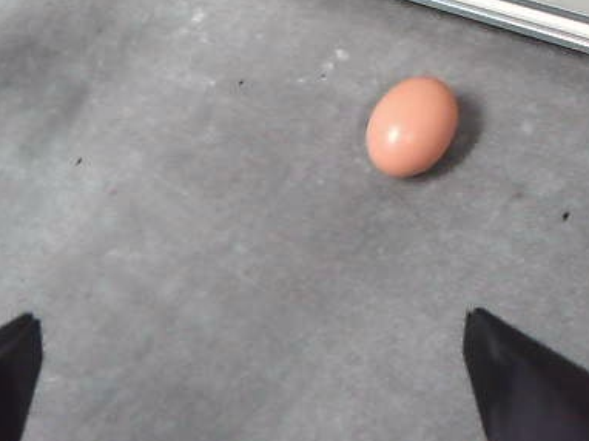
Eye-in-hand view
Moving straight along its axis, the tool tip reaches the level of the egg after 23.5 centimetres.
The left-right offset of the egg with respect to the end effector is 8.1 centimetres to the right.
